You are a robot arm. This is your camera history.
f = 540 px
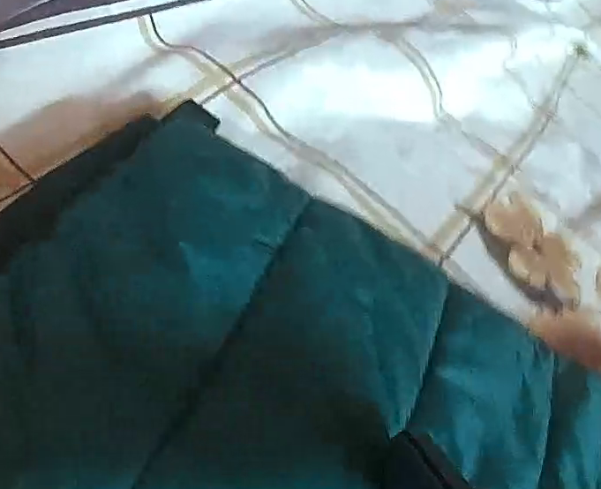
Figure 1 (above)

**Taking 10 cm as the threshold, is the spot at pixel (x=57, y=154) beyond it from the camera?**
Yes.

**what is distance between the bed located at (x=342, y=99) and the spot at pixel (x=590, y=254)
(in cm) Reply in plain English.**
The Euclidean distance from the bed located at (x=342, y=99) to the spot at pixel (x=590, y=254) measures 13.8 cm.

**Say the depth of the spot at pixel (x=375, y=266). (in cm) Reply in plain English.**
In this image, the depth of the spot at pixel (x=375, y=266) is roughly 13.5 cm.

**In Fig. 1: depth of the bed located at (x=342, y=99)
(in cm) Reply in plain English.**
The z-distance from the camera to the bed located at (x=342, y=99) is 22.7 cm.

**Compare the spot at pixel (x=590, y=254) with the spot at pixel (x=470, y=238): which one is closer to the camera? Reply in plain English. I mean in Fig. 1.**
Depth-wise, of the spot at pixel (x=590, y=254) and the spot at pixel (x=470, y=238), the nearer is the spot at pixel (x=470, y=238).

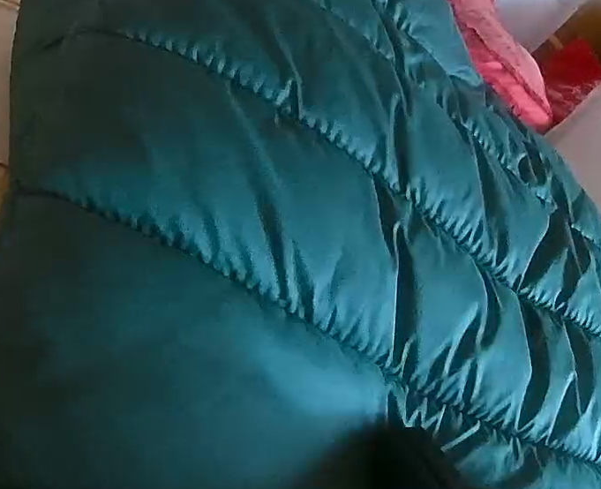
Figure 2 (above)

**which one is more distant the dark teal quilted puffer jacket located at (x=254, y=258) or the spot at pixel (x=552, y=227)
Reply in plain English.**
Checking the dark teal quilted puffer jacket located at (x=254, y=258) against the spot at pixel (x=552, y=227), the farther from the camera turns out to be the spot at pixel (x=552, y=227).

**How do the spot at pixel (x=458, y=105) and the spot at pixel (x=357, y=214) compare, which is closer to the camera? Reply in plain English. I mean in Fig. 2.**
Comparing the spot at pixel (x=458, y=105) with the spot at pixel (x=357, y=214), the nearer to the camera is the spot at pixel (x=357, y=214).

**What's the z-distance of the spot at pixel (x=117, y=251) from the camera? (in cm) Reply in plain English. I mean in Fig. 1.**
The spot at pixel (x=117, y=251) sits 11.3 cm from the camera.

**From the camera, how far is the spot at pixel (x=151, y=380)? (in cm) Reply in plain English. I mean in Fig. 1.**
The distance from the camera to the spot at pixel (x=151, y=380) is 10.2 cm.

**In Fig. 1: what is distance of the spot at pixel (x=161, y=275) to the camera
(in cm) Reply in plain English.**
By my estimate, the spot at pixel (x=161, y=275) is 11.3 cm from the camera.

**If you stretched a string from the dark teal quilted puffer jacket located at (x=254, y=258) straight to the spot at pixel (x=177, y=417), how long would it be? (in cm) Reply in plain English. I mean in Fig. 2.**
In the real scene, the dark teal quilted puffer jacket located at (x=254, y=258) and the spot at pixel (x=177, y=417) are separated by 3.0 cm, point to point.

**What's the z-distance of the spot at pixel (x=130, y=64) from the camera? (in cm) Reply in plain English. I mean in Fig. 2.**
The spot at pixel (x=130, y=64) is at a depth of 9.7 cm.

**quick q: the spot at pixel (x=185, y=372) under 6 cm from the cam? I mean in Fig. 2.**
No.

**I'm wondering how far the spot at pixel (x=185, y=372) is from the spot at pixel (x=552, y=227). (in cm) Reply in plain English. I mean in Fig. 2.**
The 3D distance between the spot at pixel (x=552, y=227) and the spot at pixel (x=185, y=372) comes to 12.9 cm.

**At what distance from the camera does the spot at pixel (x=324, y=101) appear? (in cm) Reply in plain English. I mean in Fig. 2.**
The camera sees the spot at pixel (x=324, y=101) at a depth of 11.5 cm.

